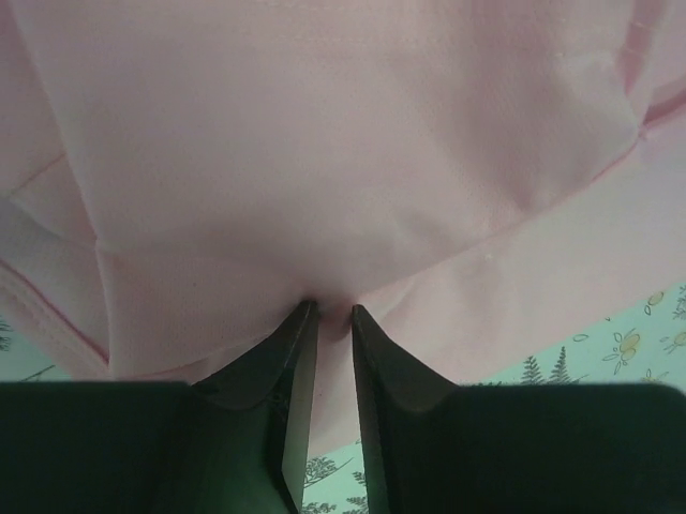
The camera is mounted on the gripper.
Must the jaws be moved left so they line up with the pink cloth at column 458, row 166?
No
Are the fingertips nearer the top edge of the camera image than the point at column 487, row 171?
No
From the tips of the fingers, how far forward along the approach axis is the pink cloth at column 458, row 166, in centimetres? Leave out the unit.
3.5
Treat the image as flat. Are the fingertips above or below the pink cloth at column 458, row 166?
Below
